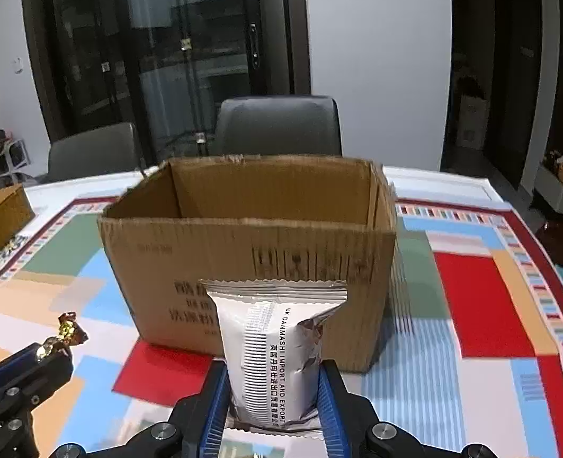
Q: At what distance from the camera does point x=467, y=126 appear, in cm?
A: 292.4
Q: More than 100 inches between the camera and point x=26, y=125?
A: no
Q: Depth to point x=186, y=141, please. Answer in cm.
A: 167.1
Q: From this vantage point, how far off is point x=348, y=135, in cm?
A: 137.8
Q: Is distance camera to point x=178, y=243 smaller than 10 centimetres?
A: no
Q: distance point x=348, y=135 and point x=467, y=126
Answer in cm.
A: 236.3
